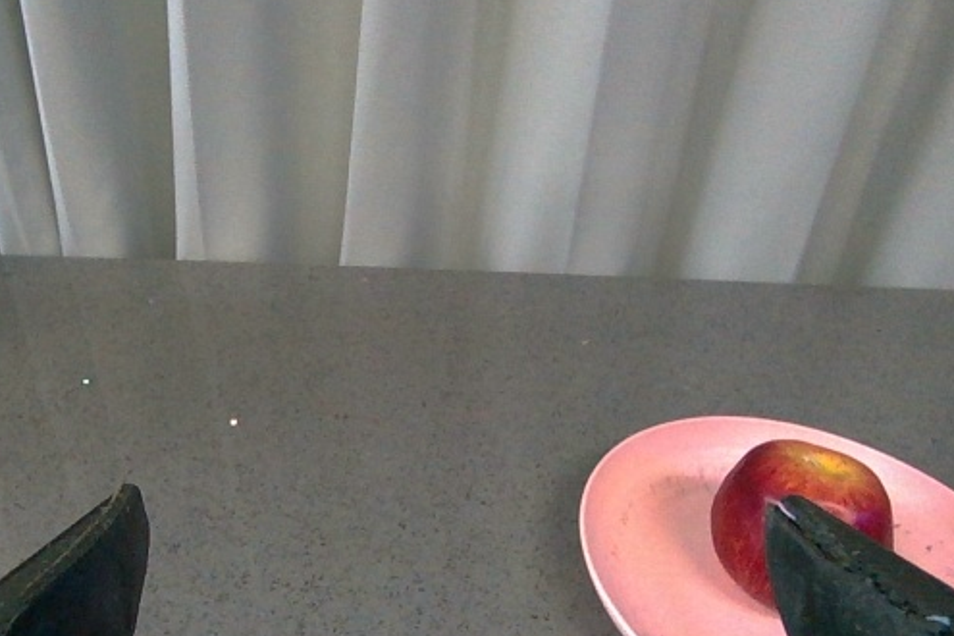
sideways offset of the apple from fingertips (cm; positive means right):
18.0
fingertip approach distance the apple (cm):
20.7
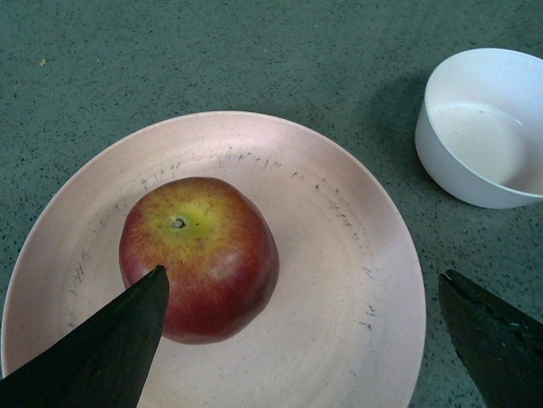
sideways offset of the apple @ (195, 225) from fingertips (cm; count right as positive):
-4.1
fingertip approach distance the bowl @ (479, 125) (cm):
18.6
